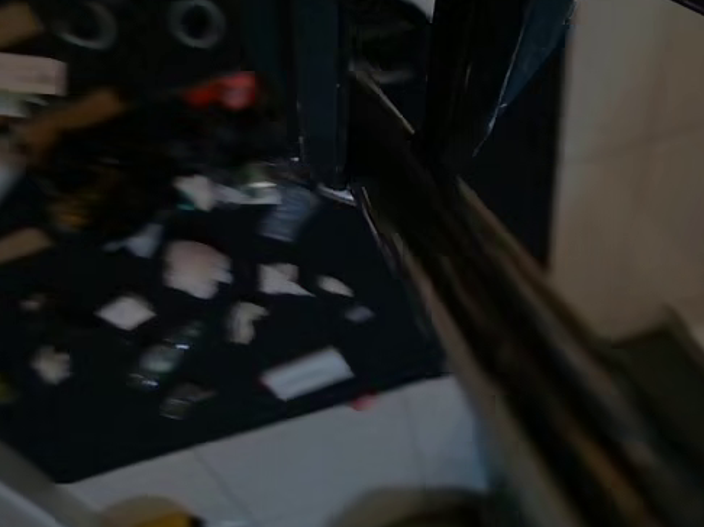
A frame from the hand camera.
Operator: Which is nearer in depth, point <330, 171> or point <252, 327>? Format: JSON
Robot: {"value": "point <330, 171>"}
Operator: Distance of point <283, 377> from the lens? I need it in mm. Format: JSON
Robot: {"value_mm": 1158}
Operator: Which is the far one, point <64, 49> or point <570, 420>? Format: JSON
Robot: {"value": "point <64, 49>"}
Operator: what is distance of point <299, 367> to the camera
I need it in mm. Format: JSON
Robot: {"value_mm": 1147}
